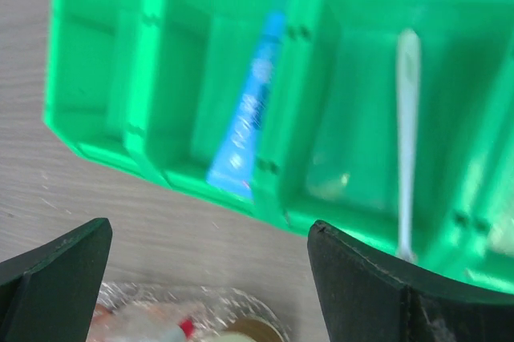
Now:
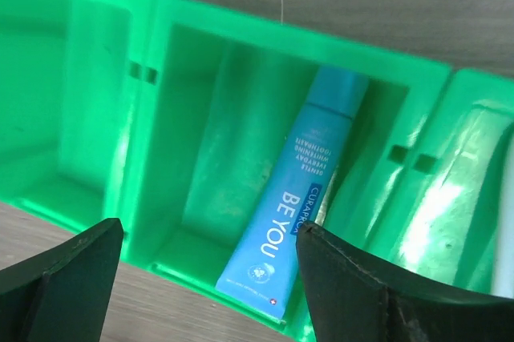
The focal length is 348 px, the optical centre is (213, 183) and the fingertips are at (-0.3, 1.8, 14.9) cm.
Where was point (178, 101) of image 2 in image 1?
[177, 49]
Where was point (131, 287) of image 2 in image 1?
[154, 222]
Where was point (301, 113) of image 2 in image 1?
[257, 45]
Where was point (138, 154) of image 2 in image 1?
[145, 82]
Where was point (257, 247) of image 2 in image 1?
[231, 142]
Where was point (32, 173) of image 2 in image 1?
[88, 129]
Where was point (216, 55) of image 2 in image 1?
[205, 25]
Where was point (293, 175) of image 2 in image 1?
[249, 83]
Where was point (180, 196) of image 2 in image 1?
[185, 127]
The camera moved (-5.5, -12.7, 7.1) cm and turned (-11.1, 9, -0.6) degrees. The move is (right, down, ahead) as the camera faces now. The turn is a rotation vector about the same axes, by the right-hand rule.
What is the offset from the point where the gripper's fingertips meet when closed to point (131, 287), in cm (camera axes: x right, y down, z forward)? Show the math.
Same point in image 1: (154, 222)
Lens distortion: small
With the camera's turn undone = (154, 222) rotated by (11.1, -9, 0.6) degrees = (96, 153)
Shift in y = 153 - 287 = -134 px
Pixels from centre = 153 - 183 = -30 px
Depth = (focal length · move down - pixels from centre · move ahead) / shift = (348 · (-12.7) - (-30) · 7.1) / (-134) = (-4419.6 - (-213)) / (-134) = -4206.6 / (-134) = 31.4 cm
Right of the camera = (x - centre x) · depth / focal length = (131 - 213) · 31.4 / 348 = -7.4 cm
Down from the camera = (y - centre y) · depth / focal length = (287 - 183) · 31.4 / 348 = 9.4 cm
Offset = (right, down, depth) - fingertips = (-7.4, 9.4, 31.4) - (-0.3, 1.8, 14.9) = (-7.1, 7.6, 16.5) cm
Between the fingers? no
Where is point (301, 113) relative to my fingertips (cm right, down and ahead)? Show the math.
Same point in image 1: (257, 45)
Lens distortion: small
With the camera's turn undone = (257, 45) rotated by (11.1, -9, 0.6) degrees = (206, -39)
Shift in y = -39 - 113 = -152 px
Pixels from centre = -39 - 183 = -222 px
Depth = (focal length · move down - pixels from centre · move ahead) / shift = (348 · (-12.7) - (-222) · 7.1) / (-152) = (-4419.6 - (-1576.2)) / (-152) = -2843.4 / (-152) = 18.7 cm
Right of the camera = (x - centre x) · depth / focal length = (301 - 213) · 18.7 / 348 = 4.7 cm
Down from the camera = (y - centre y) · depth / focal length = (113 - 183) · 18.7 / 348 = -3.8 cm
Offset = (right, down, depth) - fingertips = (4.7, -3.8, 18.7) - (-0.3, 1.8, 14.9) = (5.0, -5.6, 3.8) cm
Between the fingers? no
